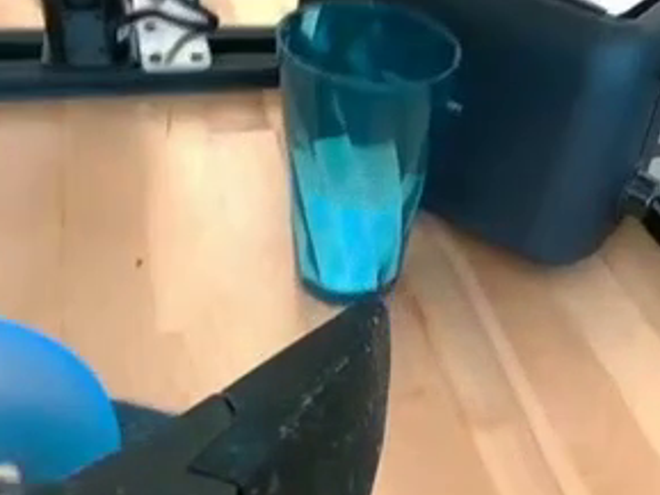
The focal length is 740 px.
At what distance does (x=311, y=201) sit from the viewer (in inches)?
15.88

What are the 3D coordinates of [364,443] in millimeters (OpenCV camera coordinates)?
(5, 23, 91)

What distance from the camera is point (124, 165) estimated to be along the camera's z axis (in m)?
0.539

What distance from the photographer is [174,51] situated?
1.984ft

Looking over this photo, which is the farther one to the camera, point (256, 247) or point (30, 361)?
point (256, 247)

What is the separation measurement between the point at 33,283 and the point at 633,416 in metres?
0.341

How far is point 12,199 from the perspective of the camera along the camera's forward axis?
50.7cm

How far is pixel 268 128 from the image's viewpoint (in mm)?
584

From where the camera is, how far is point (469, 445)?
0.376 m

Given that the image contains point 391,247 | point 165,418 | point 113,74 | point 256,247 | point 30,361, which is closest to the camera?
point 30,361

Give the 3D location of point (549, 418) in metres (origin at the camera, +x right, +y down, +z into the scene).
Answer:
(0.118, 0.092, 0.388)

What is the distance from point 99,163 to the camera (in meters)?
0.540

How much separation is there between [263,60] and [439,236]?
234mm

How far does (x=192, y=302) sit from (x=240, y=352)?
0.047 m

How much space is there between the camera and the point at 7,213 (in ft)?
1.632

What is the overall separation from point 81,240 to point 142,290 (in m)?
0.060

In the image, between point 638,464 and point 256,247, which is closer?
point 638,464
